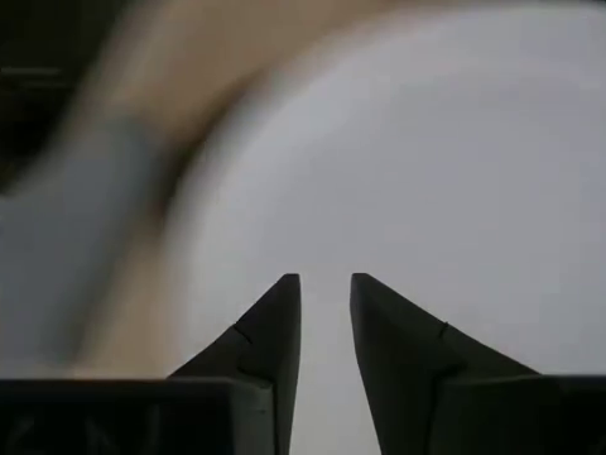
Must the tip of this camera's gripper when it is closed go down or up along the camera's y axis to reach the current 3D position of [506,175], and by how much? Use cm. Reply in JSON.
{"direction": "up", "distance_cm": 4.2}

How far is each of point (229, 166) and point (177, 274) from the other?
75mm

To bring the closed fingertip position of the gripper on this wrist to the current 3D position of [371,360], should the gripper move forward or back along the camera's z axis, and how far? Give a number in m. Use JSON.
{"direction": "back", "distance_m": 0.023}

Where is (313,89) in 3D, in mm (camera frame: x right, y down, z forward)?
(6, -79, 235)

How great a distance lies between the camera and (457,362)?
0.204ft

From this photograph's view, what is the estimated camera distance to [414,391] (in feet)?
0.214

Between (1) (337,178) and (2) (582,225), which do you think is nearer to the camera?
(2) (582,225)

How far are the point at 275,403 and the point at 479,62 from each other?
0.210 meters

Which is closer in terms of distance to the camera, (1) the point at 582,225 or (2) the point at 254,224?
(1) the point at 582,225

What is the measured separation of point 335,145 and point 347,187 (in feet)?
0.090

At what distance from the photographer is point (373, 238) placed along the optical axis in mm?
212

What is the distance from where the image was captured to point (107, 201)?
0.256 meters

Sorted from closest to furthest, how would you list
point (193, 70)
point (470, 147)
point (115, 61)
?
point (470, 147) < point (193, 70) < point (115, 61)

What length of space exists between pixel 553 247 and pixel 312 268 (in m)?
0.110

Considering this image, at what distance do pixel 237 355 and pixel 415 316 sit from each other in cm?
3.5

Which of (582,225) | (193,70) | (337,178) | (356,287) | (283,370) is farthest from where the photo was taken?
(193,70)

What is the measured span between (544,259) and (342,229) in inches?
3.69

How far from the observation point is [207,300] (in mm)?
226

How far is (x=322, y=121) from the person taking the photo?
240 mm

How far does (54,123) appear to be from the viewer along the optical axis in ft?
1.080

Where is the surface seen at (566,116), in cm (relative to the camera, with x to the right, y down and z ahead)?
(12.0, -5.0, 18.8)

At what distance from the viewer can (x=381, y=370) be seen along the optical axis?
81mm

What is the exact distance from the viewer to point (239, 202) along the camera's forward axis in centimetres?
23.9

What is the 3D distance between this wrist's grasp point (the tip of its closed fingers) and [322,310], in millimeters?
105

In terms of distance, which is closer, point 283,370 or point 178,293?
point 283,370

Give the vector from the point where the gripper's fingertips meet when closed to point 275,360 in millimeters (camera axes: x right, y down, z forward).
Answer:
(-12, 3, -45)

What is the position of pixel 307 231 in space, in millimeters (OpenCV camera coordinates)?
(2, 2, 226)
